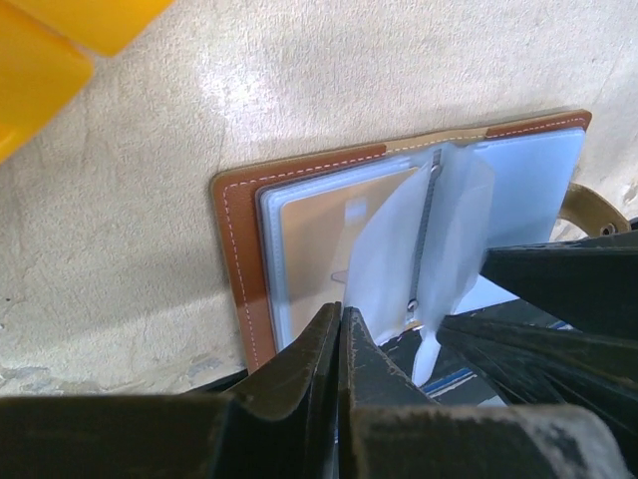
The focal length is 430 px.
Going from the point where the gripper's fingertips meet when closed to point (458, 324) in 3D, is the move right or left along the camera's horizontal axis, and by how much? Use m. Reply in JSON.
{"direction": "right", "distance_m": 0.042}

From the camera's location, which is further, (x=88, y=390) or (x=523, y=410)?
(x=88, y=390)

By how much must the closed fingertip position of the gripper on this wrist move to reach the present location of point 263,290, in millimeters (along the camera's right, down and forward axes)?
(-27, -7, 7)

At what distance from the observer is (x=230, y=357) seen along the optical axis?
17.5 centimetres

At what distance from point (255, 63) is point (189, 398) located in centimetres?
10.1

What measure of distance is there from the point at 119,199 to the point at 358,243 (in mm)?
78

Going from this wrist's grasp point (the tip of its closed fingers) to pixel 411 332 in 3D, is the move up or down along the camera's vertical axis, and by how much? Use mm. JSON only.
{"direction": "down", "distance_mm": 20}

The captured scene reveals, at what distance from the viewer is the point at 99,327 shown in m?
0.141

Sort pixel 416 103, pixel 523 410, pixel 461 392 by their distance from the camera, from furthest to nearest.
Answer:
pixel 461 392
pixel 416 103
pixel 523 410

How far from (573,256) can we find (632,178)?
0.131 meters

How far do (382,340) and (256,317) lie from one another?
6.4 cm

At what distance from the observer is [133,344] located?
0.494ft

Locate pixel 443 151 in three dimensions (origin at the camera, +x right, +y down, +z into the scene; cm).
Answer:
(4.6, -3.2, 15.3)

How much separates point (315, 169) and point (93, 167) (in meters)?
0.061

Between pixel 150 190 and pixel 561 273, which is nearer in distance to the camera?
pixel 150 190

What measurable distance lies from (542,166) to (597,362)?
0.294 feet

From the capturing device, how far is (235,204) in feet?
0.436

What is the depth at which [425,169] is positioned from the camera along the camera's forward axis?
0.154m

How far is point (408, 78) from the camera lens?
0.136 meters

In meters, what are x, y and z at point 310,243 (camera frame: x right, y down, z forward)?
(-0.003, 0.002, 0.151)

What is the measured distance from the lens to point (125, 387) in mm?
160

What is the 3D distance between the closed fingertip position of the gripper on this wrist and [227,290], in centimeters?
4.1

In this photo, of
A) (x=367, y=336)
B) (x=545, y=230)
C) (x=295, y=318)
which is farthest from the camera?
(x=545, y=230)

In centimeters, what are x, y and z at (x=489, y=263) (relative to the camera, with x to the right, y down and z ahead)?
(7.3, 1.0, 17.5)

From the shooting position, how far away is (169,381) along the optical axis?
16.7cm

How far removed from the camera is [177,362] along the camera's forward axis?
0.164m

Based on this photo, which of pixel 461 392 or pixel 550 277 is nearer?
pixel 550 277
